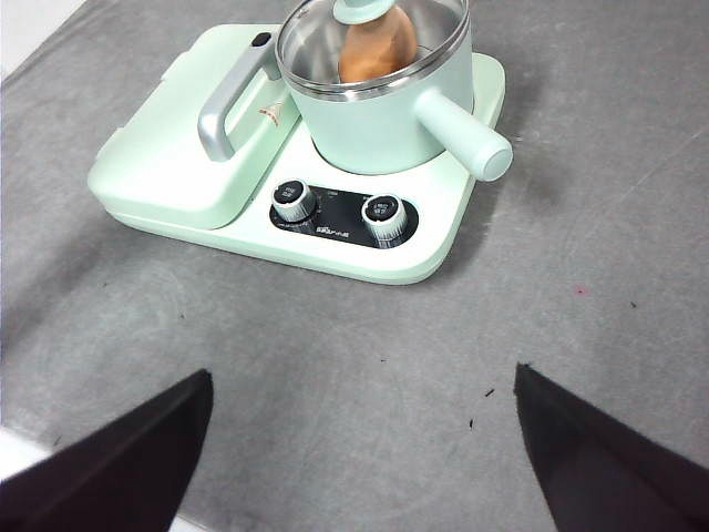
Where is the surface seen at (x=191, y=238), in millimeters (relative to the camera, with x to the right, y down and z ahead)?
(-161, -24, 469)

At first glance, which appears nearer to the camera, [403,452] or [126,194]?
[403,452]

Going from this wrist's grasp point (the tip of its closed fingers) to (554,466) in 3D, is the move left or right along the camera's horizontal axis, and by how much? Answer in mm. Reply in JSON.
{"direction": "right", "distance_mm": 38}

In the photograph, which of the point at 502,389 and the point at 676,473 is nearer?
the point at 676,473

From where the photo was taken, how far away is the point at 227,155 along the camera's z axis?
43.1 centimetres

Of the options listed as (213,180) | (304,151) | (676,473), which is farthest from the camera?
(304,151)

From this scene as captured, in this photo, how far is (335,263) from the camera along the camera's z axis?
39.8cm

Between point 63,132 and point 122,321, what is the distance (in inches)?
14.35

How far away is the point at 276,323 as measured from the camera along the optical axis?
1.435 feet

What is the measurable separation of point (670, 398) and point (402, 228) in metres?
0.215

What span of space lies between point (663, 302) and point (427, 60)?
24.5 cm

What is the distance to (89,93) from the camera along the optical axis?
28.79 inches

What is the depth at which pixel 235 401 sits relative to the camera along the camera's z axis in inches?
15.93

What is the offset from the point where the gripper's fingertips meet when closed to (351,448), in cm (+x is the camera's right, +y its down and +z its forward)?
(-0.9, 10.4, 24.0)

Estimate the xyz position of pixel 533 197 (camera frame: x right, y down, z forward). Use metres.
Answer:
(0.151, -0.059, 0.445)

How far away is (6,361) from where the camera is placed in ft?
1.598

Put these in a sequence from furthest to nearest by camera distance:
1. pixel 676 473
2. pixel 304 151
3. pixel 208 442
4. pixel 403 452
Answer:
pixel 304 151 → pixel 208 442 → pixel 403 452 → pixel 676 473

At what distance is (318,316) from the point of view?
0.431 meters

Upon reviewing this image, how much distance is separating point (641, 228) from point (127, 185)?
0.441 metres

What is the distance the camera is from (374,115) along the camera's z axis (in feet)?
1.221

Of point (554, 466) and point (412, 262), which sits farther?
point (412, 262)

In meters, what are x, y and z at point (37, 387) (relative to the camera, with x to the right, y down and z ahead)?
(-0.300, 0.113, 0.461)

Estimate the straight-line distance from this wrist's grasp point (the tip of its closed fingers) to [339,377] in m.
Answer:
0.279

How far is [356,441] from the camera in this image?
1.196ft

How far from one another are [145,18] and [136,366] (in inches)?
25.17

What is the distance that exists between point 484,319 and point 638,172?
0.630 ft

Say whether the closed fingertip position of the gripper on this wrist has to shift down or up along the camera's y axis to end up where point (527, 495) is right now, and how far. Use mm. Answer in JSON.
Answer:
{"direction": "down", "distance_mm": 118}
